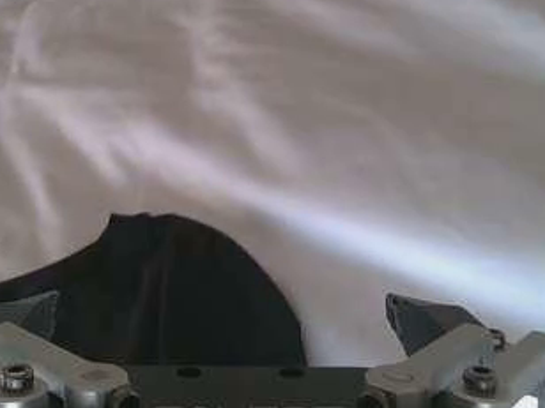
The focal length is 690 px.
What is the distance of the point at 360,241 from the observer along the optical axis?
0.391m

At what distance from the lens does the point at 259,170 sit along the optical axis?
1.519 ft

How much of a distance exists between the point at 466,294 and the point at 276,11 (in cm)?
34.2

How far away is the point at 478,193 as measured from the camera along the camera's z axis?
0.376m

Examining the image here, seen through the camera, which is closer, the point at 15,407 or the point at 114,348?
the point at 15,407

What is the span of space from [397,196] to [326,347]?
9.4cm

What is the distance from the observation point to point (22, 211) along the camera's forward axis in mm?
582

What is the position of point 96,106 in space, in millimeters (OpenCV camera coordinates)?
(-165, -91, 634)

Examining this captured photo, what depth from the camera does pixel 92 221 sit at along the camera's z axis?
525 mm

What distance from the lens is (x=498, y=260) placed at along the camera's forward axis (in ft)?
1.138

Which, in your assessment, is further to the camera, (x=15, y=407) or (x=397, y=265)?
(x=397, y=265)

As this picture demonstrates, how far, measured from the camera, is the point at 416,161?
0.409 meters

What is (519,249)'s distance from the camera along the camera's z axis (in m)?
0.345

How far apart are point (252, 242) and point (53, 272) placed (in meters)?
0.158

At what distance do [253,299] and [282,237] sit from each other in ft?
0.153

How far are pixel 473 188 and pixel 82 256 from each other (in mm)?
267

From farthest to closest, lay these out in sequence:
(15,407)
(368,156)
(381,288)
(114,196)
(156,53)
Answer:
(156,53) → (114,196) → (368,156) → (381,288) → (15,407)

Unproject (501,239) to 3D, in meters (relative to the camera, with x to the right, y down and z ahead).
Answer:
(0.110, 0.016, 0.352)

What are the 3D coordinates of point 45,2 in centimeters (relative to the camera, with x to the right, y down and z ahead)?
(-31.3, -27.9, 91.2)

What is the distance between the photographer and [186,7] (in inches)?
27.46

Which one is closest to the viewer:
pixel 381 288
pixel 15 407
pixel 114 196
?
pixel 15 407

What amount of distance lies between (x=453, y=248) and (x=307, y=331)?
0.086 m

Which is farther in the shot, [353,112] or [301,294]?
[353,112]
